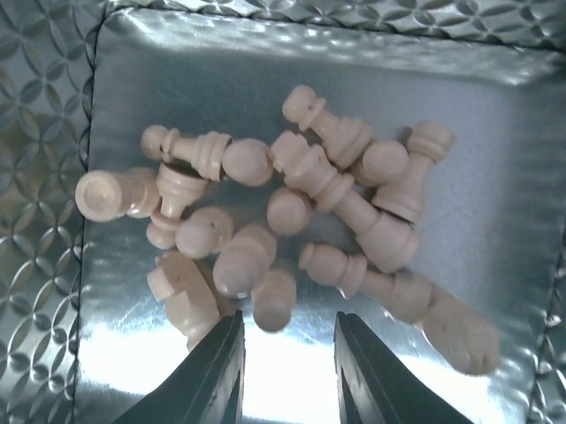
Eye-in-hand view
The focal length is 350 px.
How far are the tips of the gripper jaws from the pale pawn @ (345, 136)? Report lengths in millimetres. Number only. 59
